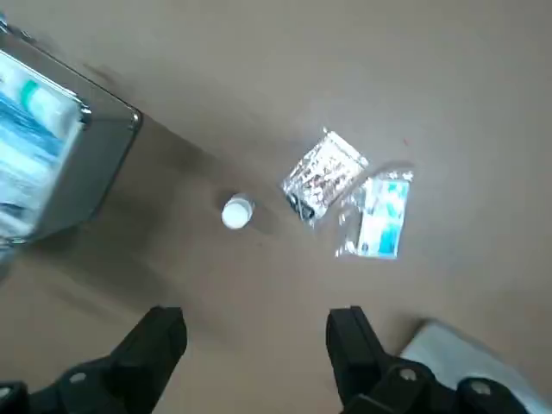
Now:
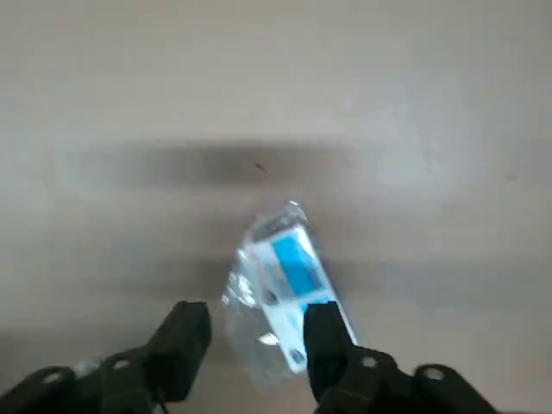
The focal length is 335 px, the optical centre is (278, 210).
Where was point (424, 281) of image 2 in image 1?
[450, 230]
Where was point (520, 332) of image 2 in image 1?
[481, 274]
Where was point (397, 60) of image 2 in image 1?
[493, 116]
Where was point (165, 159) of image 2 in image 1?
[355, 110]
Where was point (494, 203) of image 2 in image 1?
[501, 206]
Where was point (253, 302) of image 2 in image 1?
[362, 205]
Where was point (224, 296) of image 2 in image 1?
[348, 196]
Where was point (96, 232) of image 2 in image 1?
[295, 131]
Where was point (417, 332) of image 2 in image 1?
[434, 255]
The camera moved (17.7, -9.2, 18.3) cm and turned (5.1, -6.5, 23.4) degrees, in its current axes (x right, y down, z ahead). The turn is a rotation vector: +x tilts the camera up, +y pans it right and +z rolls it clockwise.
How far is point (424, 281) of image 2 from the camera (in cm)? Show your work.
In image 1: (450, 230)
Lens distortion: small
Without the rotation = (450, 230) rotated by (-5.1, 6.5, -23.4) degrees = (500, 179)
Shift in y = 179 − 281 = -102 px
Pixels from centre = 179 − 210 = -31 px
Depth = (focal length × move down − pixels from centre × move ahead) / shift = (335 × (-9.2) − (-31) × 18.3) / (-102) = (-3082 − (-567.3)) / (-102) = -2514.7 / (-102) = 24.7 cm
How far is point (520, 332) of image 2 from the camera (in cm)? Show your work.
In image 1: (481, 274)
Lens distortion: small
Without the rotation = (481, 274) rotated by (-5.1, 6.5, -23.4) degrees = (555, 208)
Shift in y = 208 − 332 = -124 px
Pixels from centre = 208 − 210 = -2 px
Depth = (focal length × move down − pixels from centre × move ahead) / shift = (335 × (-9.2) − (-2) × 18.3) / (-124) = (-3082 − (-36.6)) / (-124) = -3045.4 / (-124) = 24.6 cm
